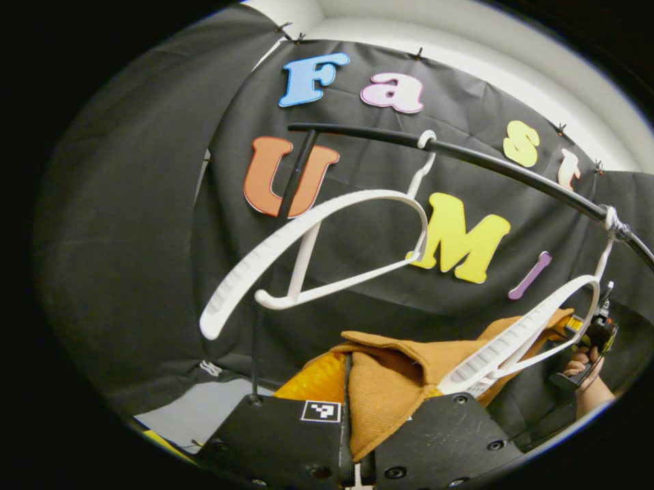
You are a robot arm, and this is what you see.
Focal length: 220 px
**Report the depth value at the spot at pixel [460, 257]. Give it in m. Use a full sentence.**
From where the picture was taken, the spot at pixel [460, 257] is about 0.620 m away.

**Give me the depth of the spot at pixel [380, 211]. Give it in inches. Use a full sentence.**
The distance from the camera to the spot at pixel [380, 211] is 25.1 in.

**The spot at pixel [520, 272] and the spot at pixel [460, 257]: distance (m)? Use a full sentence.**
In the real scene, the spot at pixel [520, 272] and the spot at pixel [460, 257] are separated by 0.303 m, point to point.

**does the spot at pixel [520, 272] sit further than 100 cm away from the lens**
no

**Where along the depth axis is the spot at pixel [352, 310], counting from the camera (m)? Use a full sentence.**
The z-distance from the camera to the spot at pixel [352, 310] is 0.680 m.

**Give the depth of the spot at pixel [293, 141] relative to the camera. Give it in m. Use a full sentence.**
In this image, the depth of the spot at pixel [293, 141] is roughly 0.640 m.

